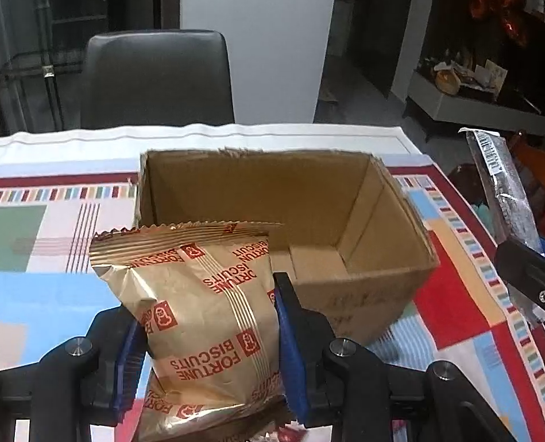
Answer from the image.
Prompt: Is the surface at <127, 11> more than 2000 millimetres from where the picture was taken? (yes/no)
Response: no

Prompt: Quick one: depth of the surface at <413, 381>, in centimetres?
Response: roughly 7.6 centimetres

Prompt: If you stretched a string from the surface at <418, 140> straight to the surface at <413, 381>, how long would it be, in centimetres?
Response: roughly 251.6 centimetres

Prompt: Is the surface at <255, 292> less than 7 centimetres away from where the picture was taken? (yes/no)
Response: no

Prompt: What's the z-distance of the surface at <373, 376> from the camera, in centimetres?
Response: roughly 7.1 centimetres

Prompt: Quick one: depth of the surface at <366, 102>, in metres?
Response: roughly 2.641 metres

